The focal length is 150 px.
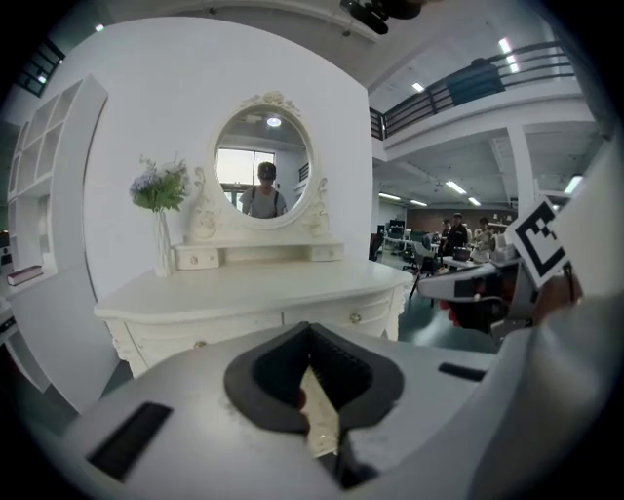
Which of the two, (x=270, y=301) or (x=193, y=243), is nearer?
(x=270, y=301)

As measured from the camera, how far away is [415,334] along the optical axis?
3.479 ft

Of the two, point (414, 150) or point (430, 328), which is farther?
point (414, 150)

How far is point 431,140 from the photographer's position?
159.6 centimetres

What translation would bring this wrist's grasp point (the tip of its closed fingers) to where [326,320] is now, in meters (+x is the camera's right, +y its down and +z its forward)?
(0.033, 0.140, 0.265)

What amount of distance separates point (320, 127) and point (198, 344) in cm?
98.6

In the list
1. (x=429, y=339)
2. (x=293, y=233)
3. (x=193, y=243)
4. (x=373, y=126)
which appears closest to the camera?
(x=193, y=243)

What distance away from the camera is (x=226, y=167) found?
0.535 metres

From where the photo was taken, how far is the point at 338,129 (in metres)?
0.690

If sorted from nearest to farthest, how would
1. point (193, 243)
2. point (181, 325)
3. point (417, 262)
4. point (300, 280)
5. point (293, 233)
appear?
point (181, 325) → point (300, 280) → point (193, 243) → point (293, 233) → point (417, 262)

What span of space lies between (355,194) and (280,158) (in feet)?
1.506

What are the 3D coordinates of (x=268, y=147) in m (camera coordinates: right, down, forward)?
(-0.198, -0.477, 0.597)

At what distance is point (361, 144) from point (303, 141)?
38.6 centimetres

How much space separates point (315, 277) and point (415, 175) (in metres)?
4.198

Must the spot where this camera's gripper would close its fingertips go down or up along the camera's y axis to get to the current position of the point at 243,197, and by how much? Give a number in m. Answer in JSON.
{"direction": "up", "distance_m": 0.280}

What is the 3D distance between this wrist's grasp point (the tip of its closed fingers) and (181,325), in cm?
31.6

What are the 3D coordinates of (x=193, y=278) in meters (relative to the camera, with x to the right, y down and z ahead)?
(-0.355, 0.089, 0.373)

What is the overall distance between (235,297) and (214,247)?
272 mm

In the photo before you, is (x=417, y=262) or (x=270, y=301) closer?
(x=270, y=301)

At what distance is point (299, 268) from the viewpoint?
541 mm

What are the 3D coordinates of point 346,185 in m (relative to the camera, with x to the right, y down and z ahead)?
(0.199, -0.361, 0.772)

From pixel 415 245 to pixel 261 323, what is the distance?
2165mm

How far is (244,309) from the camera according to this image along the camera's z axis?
270 mm

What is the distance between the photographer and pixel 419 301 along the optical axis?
63.25 inches

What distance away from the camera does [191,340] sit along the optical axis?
0.236 metres

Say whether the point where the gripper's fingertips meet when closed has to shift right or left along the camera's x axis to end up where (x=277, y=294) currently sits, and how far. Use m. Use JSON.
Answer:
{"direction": "left", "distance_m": 0.085}

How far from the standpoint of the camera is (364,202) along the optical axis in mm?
854
